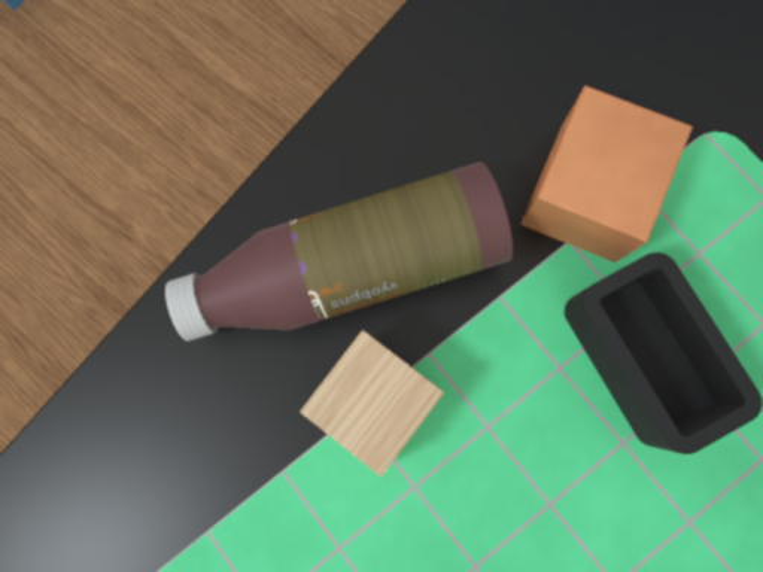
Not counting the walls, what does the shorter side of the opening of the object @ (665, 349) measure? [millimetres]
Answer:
32 mm
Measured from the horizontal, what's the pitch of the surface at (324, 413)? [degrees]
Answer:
0°
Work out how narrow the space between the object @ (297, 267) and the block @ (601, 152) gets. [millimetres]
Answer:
16 mm
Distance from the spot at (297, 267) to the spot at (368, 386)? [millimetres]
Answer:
61 mm
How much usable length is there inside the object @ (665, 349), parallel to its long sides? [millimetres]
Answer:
69 mm
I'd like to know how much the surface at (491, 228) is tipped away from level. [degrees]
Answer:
29°
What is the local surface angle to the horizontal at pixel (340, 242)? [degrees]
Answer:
5°
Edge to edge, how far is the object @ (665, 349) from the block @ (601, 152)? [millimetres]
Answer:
4 mm
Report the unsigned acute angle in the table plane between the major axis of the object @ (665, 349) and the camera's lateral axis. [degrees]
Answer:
62°
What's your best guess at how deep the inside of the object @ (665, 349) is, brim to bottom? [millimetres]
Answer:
30 mm
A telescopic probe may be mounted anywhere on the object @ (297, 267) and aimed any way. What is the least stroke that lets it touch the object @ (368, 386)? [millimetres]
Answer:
13 mm
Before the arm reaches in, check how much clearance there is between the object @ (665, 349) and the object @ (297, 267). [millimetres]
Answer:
35 mm
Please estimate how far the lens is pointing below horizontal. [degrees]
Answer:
80°
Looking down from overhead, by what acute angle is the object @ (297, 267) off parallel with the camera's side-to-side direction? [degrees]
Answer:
17°
